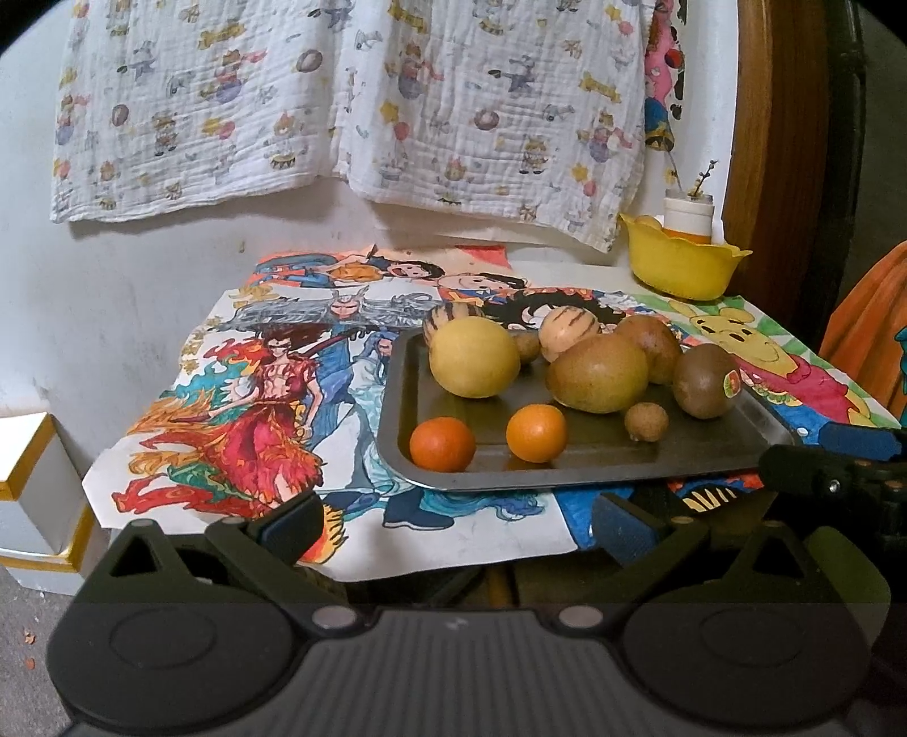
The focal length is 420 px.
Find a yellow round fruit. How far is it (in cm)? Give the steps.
Location: (473, 364)
Edges: (428, 357), (520, 357)
Apparent span = 520 - 428 = 92 px
Real span ≈ 6.1 cm
Depth = focal length · real span / apparent span = 420 · 6.1 / 92 = 27.8 cm
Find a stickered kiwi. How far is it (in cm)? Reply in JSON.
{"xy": [704, 380], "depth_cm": 26.5}
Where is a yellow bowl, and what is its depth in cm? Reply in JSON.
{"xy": [683, 266], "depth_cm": 51.8}
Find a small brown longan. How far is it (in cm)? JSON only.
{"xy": [645, 421], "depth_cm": 24.9}
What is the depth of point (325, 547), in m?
0.177
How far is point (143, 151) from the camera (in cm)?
40.6
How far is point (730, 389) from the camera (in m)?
0.260
